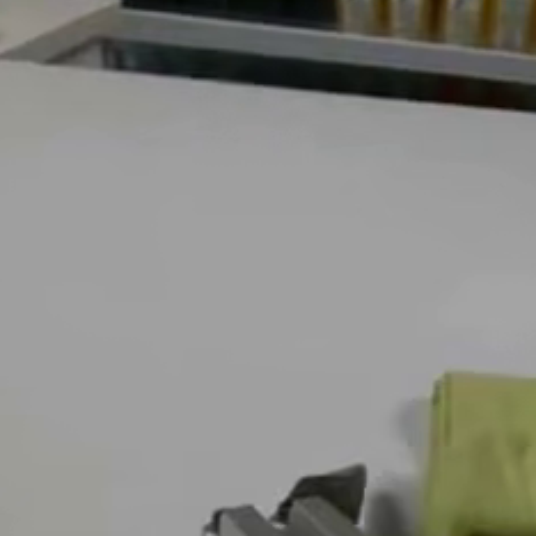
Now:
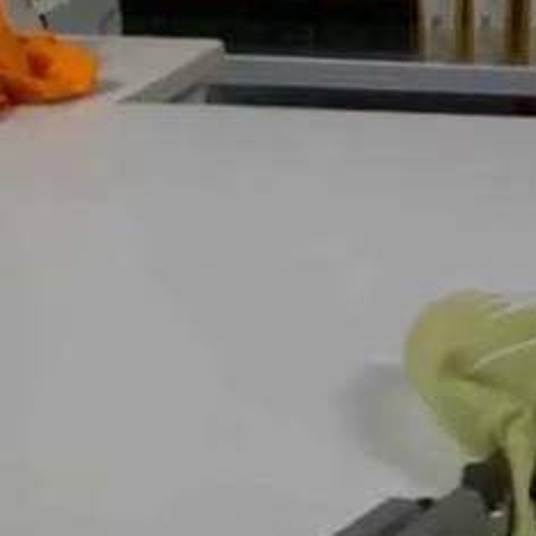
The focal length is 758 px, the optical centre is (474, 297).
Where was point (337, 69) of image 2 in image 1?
[250, 34]
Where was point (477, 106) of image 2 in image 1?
[397, 80]
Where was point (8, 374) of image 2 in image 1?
out of view
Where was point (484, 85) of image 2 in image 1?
[399, 61]
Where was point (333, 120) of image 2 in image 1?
[215, 92]
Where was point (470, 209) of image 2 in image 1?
[334, 195]
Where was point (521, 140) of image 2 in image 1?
[403, 125]
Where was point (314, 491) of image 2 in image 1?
[99, 483]
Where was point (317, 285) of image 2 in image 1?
[155, 267]
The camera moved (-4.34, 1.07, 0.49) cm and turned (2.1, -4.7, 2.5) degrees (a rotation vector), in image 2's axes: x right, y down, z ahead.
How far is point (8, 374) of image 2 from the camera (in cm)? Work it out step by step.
Same point in image 1: out of view, so can't triangulate
Estimated depth ≈ 27.3 cm
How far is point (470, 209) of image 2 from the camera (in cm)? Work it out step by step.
Same point in image 1: (334, 195)
Lens distortion: small
Corrected for the turn = (334, 195) rotated by (-2.1, 4.7, -2.5) degrees = (394, 229)
Parallax in x = 394 - 470 = -76 px
Pixels from centre = 394 - 474 = -80 px
Depth = (focal length × move right - pixels from centre × move ahead) / parallax = (758 × (-4.34) - (-80) × 0.49) / (-76) = (-3289.72 - (-39.2)) / (-76) = -3250.52 / (-76) = 42.8 cm
